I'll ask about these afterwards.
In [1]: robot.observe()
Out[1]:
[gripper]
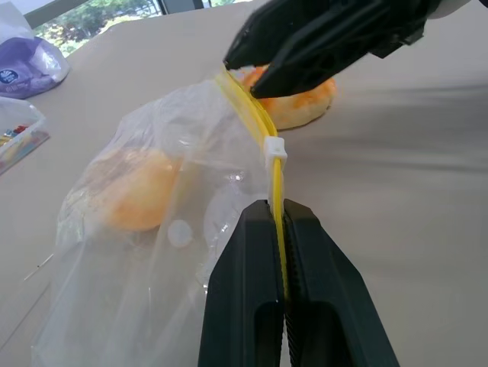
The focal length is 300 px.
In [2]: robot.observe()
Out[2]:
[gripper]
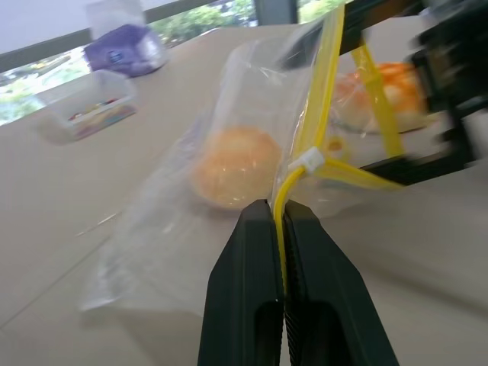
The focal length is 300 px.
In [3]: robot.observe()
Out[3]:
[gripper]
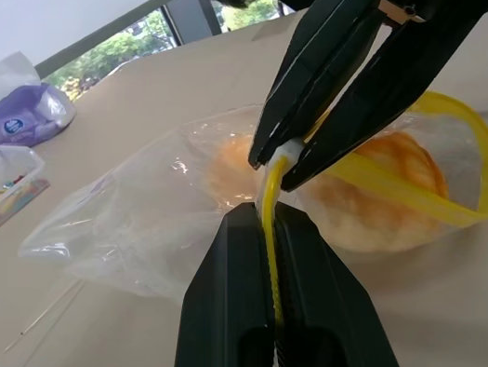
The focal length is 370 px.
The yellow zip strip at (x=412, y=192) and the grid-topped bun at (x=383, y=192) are 0.011 m apart.
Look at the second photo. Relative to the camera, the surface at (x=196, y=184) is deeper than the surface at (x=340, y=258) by 0.143 m.
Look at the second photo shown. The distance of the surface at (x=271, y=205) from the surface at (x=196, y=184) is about 0.127 m.
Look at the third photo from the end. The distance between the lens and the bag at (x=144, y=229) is 0.194 m.
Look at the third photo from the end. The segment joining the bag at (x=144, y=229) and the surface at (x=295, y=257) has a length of 0.149 m.
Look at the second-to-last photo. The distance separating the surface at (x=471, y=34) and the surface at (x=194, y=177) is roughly 0.169 m.
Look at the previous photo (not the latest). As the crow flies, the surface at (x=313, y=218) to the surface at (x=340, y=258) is 0.014 m.
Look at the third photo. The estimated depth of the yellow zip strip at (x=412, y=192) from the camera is 0.128 m.
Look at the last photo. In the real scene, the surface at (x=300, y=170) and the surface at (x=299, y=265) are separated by 0.046 m, point to point.
